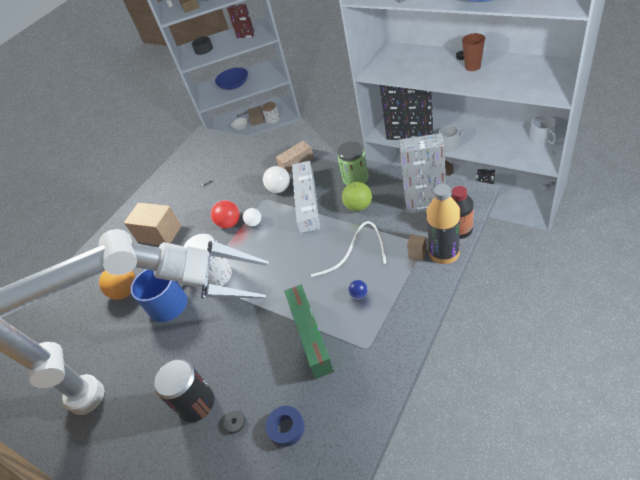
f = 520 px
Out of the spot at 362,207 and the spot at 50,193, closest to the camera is the spot at 362,207.
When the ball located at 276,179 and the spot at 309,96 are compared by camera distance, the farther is the spot at 309,96.
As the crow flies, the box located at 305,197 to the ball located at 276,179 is 0.10 m.
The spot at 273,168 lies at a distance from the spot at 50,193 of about 2.29 m.
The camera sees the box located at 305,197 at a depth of 1.23 m.
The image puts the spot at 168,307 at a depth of 1.09 m.
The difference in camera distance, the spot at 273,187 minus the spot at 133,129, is -2.05 m.
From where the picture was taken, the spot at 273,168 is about 1.28 m away.
